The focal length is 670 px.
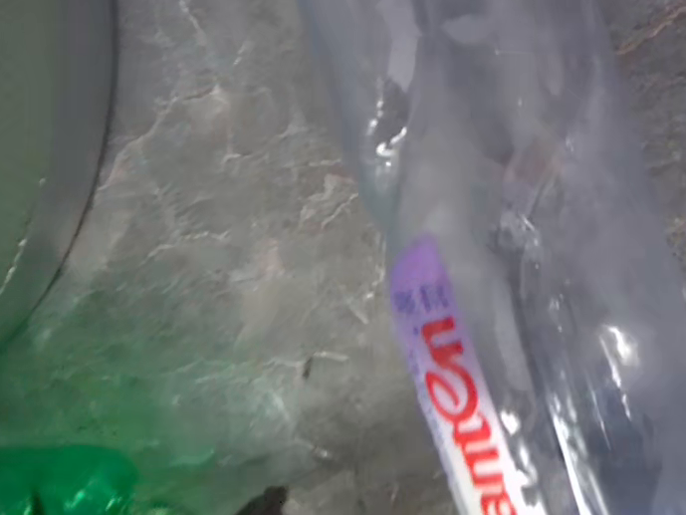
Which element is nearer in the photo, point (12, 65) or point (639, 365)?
point (639, 365)

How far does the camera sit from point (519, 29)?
0.352 ft

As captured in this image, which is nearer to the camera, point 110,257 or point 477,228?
point 477,228

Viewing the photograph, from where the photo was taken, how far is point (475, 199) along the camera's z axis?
111 millimetres

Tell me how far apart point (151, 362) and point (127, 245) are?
0.03 metres

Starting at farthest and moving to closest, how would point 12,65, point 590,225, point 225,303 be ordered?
point 225,303 → point 12,65 → point 590,225

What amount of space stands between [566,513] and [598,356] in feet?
0.08

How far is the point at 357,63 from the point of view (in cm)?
11.9

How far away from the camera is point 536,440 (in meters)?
0.11

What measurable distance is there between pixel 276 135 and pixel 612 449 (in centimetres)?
11.1

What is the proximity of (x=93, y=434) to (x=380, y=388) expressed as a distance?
82 millimetres

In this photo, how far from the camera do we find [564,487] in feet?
0.38

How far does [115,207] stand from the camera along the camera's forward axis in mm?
203

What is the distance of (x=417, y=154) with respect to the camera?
0.12 meters

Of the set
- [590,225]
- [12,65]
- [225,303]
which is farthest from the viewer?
[225,303]

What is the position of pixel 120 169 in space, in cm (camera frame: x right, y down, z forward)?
(-5.3, -2.3, 20.1)

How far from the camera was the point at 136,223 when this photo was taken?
0.662 feet

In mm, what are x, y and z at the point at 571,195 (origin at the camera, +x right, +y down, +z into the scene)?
(38, -9, 108)

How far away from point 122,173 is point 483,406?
0.12 meters

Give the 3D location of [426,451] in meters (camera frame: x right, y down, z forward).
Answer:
(0.023, 0.046, 0.182)

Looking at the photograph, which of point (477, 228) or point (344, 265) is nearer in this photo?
point (477, 228)

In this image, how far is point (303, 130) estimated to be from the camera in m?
0.18

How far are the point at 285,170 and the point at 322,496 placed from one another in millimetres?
80
